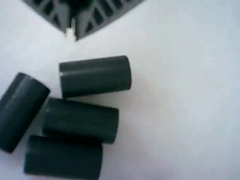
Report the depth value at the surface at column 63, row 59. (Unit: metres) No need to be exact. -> Roughly 0.21 metres.
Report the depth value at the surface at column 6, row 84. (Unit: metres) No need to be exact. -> Roughly 0.21 metres.
